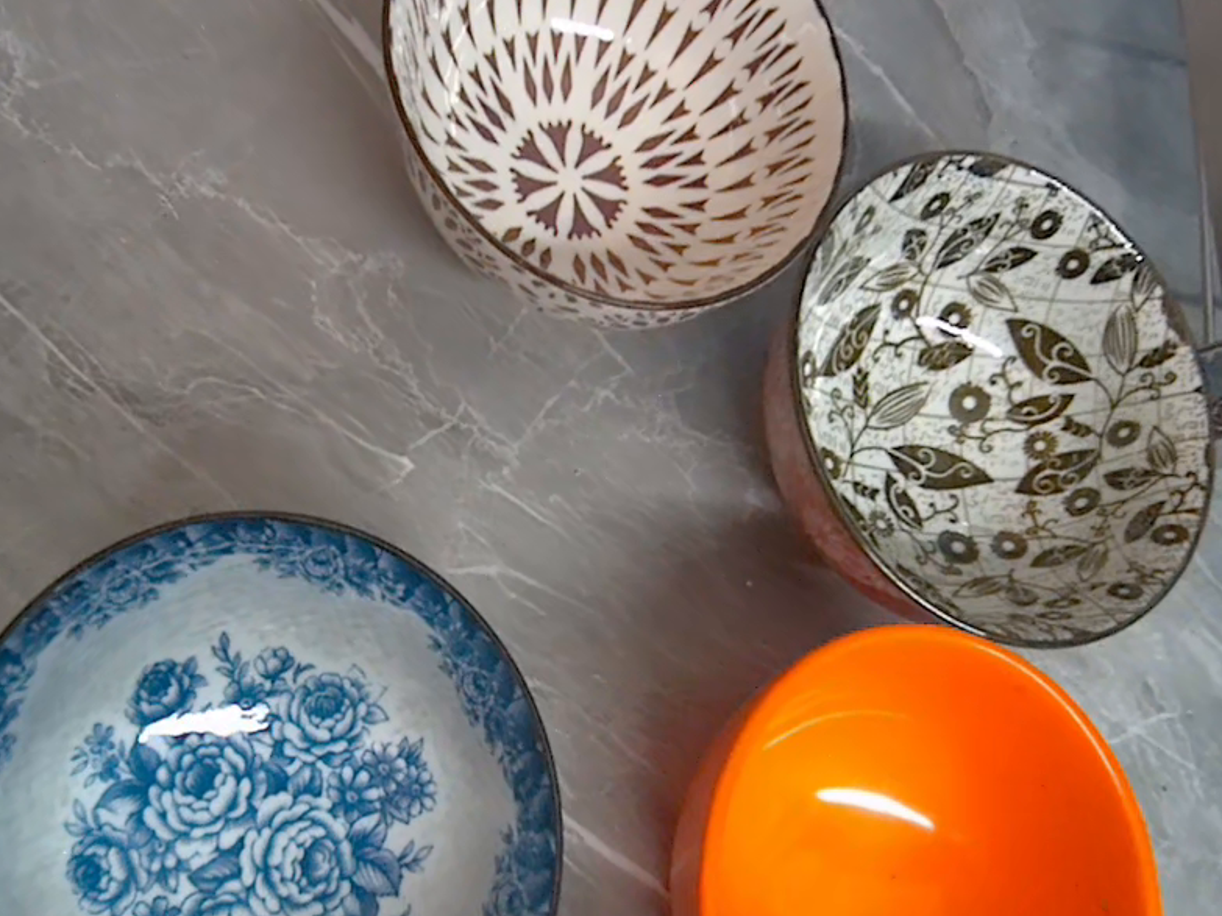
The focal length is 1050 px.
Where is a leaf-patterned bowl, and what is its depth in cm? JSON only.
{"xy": [983, 412], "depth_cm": 30.0}
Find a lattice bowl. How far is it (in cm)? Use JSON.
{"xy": [609, 30], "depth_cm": 28.3}
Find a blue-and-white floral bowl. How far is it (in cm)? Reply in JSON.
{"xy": [244, 796], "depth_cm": 24.2}
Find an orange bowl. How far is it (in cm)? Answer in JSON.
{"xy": [921, 907], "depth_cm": 26.1}
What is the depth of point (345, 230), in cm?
28.1
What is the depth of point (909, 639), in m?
0.231
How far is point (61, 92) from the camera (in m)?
0.270
